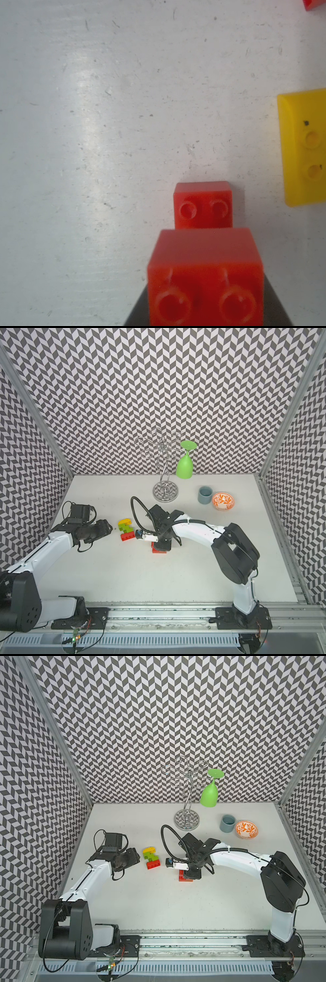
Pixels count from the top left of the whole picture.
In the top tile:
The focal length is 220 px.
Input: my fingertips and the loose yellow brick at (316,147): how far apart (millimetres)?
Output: The fingertips are 82 millimetres from the loose yellow brick at (316,147).
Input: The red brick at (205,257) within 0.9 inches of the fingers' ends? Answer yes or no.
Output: No
